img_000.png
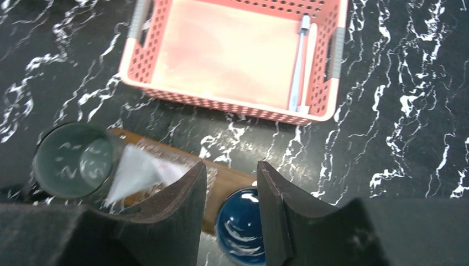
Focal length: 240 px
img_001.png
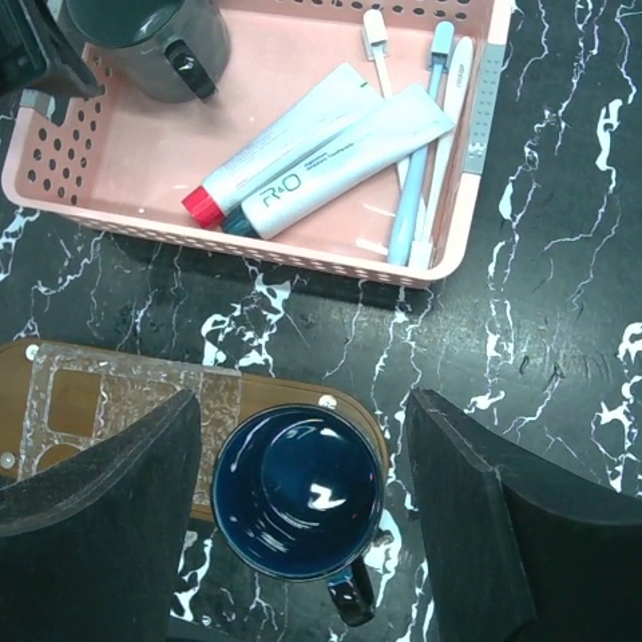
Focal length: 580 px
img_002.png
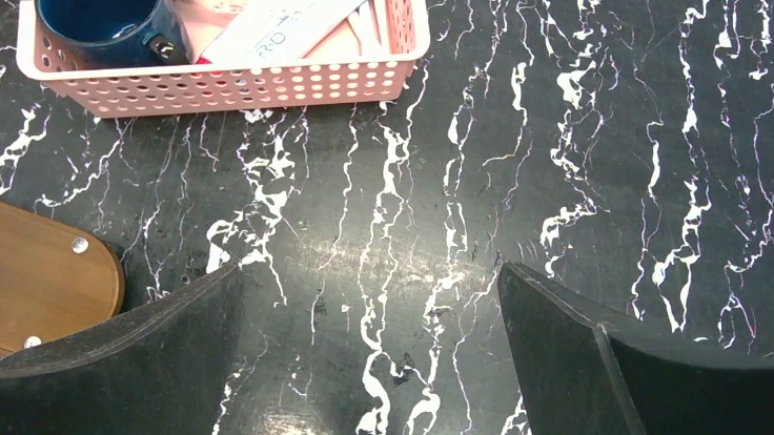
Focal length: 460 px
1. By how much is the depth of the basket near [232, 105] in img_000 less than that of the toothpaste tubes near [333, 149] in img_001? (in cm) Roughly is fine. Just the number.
6
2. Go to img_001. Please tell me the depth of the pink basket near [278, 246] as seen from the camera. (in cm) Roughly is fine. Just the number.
34
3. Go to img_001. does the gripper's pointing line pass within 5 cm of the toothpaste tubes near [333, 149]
No
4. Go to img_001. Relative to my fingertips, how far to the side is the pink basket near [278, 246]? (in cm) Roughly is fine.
left 1
